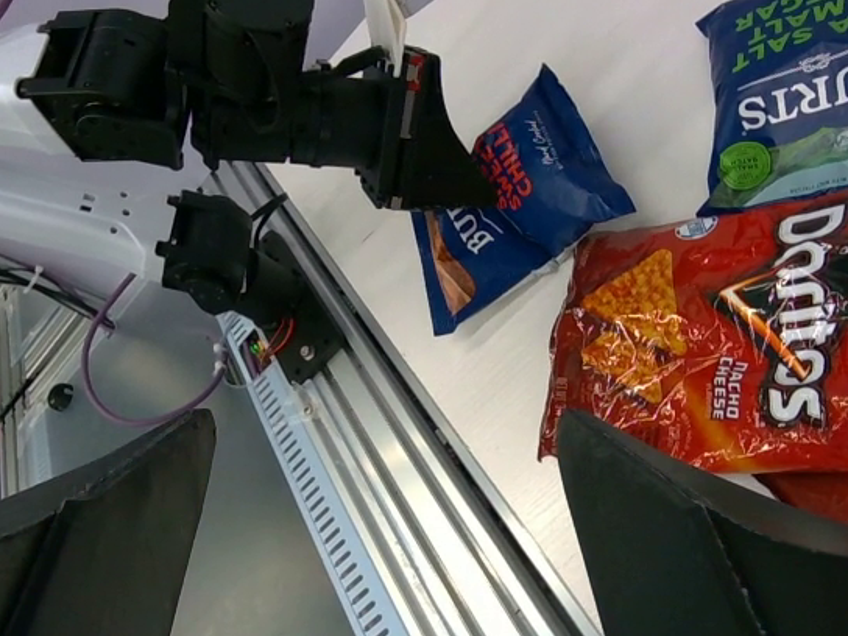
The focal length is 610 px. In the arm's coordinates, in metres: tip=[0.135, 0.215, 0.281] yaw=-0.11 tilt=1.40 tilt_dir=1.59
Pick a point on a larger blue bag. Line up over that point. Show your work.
Larger blue bag: pixel (794, 45)
Going straight down, the gripper lands at: (668, 552)
Error right in the picture ≈ 0.138 m
Error up in the picture ≈ 0.260 m
Picture right, in the arm's axes = (cos(yaw), sin(yaw)) = (cos(-0.11), sin(-0.11)) = (0.994, -0.110)
Picture up, in the arm's axes = (-sin(yaw), cos(yaw)) = (0.110, 0.994)
Move = error right · picture right + error up · picture up = 0.138 · (0.994, -0.110) + 0.260 · (0.110, 0.994) = (0.166, 0.243) m
New position = tip + move = (0.135, 0.215) + (0.166, 0.243) = (0.301, 0.458) m
Length of the move = √(0.166² + 0.243²) = 0.294 m
Lined up before the move (within 0.02 m)? 0.294 ≥ 0.02, so no
